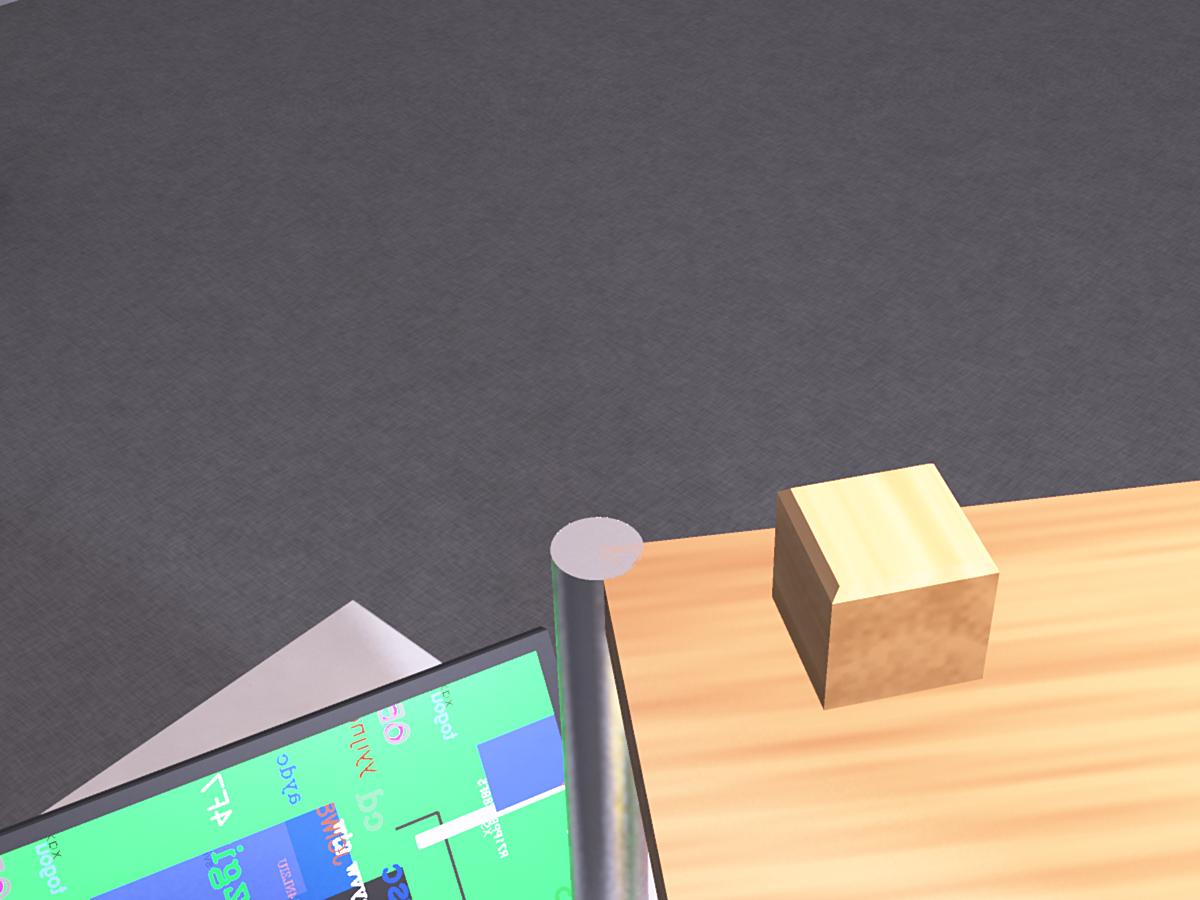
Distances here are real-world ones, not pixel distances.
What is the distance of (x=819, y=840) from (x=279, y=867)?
63.8cm

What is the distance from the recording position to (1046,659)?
0.25 m

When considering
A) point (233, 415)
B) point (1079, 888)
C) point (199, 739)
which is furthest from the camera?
point (233, 415)

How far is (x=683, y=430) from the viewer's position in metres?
2.34

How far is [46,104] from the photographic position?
3.11 m

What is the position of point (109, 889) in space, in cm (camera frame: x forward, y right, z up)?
(78.9, -22.2, -19.9)

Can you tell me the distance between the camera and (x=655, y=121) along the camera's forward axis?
3002 millimetres

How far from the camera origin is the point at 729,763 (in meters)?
0.23

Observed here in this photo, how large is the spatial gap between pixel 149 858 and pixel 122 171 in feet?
7.54

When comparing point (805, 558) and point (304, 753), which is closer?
point (805, 558)

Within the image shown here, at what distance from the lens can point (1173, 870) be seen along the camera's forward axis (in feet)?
0.72

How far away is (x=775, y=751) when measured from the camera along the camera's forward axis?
0.23 meters

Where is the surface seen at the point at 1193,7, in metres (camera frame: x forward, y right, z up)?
(3.291, 1.122, 0.836)

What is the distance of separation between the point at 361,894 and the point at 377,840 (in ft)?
0.09

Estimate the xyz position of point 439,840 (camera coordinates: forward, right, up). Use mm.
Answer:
(847, -78, -190)

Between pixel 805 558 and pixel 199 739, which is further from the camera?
pixel 199 739

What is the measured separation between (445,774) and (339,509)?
4.622 feet

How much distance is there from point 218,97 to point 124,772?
89.05 inches

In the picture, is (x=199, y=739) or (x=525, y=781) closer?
(x=525, y=781)

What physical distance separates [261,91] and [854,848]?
10.019 feet

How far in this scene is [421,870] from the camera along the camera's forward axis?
84.5 cm

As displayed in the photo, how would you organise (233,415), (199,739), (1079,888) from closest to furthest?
(1079,888)
(199,739)
(233,415)

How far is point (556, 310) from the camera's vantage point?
256.4cm
